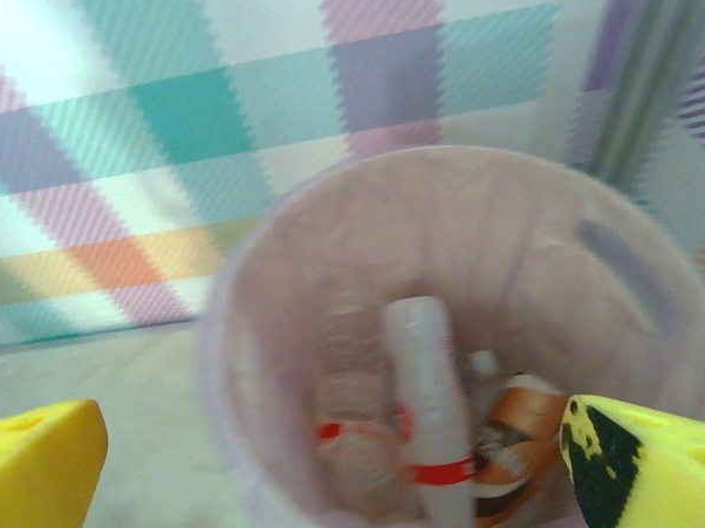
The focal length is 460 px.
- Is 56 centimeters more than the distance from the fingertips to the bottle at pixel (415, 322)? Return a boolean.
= true
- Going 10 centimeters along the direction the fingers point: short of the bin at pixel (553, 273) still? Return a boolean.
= true
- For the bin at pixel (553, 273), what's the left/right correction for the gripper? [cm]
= 17 right
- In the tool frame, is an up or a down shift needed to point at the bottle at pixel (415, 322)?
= down
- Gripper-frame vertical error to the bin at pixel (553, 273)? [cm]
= 10 down
